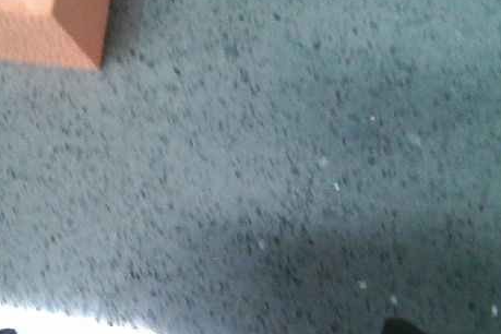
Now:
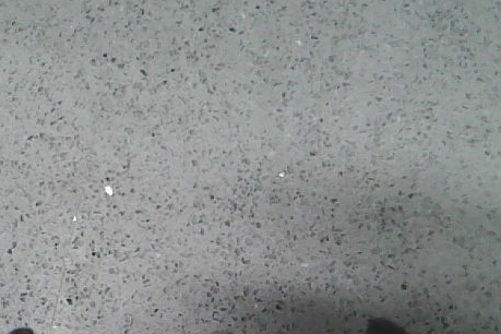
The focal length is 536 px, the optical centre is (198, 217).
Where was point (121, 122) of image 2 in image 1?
[154, 129]
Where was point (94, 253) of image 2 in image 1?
[134, 278]
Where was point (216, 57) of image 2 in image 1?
[259, 48]
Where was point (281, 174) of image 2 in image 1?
[335, 185]
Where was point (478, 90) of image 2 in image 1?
out of view
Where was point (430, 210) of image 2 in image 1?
out of view
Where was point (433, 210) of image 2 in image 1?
out of view
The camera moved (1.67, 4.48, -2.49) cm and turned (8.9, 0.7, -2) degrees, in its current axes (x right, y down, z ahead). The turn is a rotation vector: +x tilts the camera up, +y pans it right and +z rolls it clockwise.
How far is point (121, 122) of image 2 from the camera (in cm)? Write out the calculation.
In image 1: (154, 129)
Lens distortion: small
Corrected for the turn = (154, 129) rotated by (-8.9, -0.7, 2) degrees = (150, 211)
Shift in y = 211 - 122 = 89 px
Pixels from centre = 211 - 217 = -6 px
Depth = (focal length × move down - pixels from centre × move ahead) / shift = (536 × 4.48 - (-6) × (-2.49)) / 89 = (2401.28 - 14.94) / 89 = 2386.34 / 89 = 26.8 cm
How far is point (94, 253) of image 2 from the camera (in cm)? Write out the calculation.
In image 1: (134, 278)
Lens distortion: small
Corrected for the turn = (134, 278) rotated by (-8.9, -0.7, 2) degrees = (122, 362)
Shift in y = 362 - 253 = 109 px
Pixels from centre = 362 - 217 = 145 px
Depth = (focal length × move down - pixels from centre × move ahead) / shift = (536 × 4.48 - 145 × (-2.49)) / 109 = (2401.28 - (-361.05)) / 109 = 2762.33 / 109 = 25.3 cm
